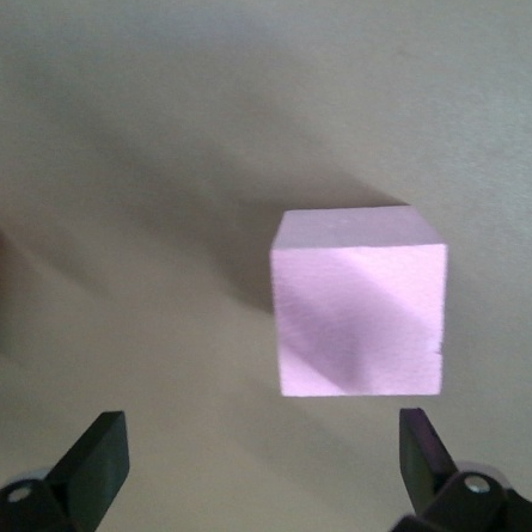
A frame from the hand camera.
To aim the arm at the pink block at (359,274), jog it 0.03 m right and 0.05 m up.
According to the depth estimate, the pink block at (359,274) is 0.16 m from the camera.
